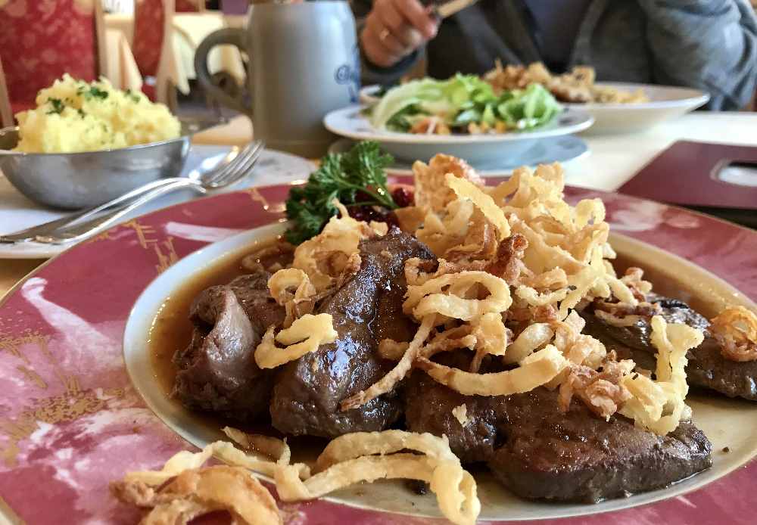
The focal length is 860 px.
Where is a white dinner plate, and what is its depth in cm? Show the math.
Position in the image: (450, 144)
Endpoints: (325, 125), (589, 125)
Apparent size = 589 − 325 = 264 px
Real size ≈ 18.8 cm
Depth = focal length × real size ÷ apparent size = 860 × 18.8 ÷ 264 = 61.2 cm
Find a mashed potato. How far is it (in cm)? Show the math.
Position in the image: (91, 119)
Endpoints: (19, 120), (175, 117)
Apparent size = √((175 − 19)² + (120 − 117)²) = 156 px
Real size ≈ 9.7 cm
Depth = focal length × real size ÷ apparent size = 860 × 9.7 ÷ 156 = 53.5 cm
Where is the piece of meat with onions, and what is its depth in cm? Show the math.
Position in the image: (555, 444)
Endpoints: (405, 412), (707, 467)
Apparent size = √((707 − 405)² + (467 − 412)²) = 307 px
Real size ≈ 12.0 cm
Depth = focal length × real size ÷ apparent size = 860 × 12.0 ÷ 307 = 33.6 cm
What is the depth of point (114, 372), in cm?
35.5
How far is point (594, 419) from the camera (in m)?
0.340
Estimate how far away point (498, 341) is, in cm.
34.5
